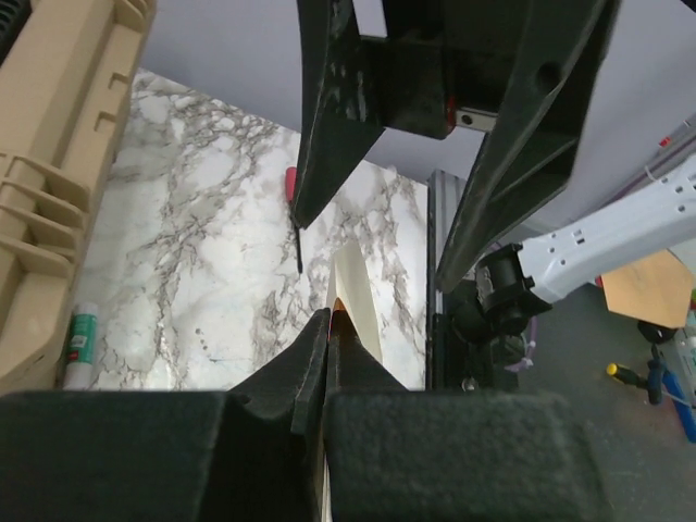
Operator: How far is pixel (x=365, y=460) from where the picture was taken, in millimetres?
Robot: 31 millimetres
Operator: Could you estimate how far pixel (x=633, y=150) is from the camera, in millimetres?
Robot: 685 millimetres
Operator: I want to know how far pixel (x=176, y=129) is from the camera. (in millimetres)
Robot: 586 millimetres
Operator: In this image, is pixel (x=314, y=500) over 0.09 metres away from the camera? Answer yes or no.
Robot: no
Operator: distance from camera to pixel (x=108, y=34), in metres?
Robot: 0.349 metres
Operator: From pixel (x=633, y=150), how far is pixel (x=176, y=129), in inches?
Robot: 27.8 inches
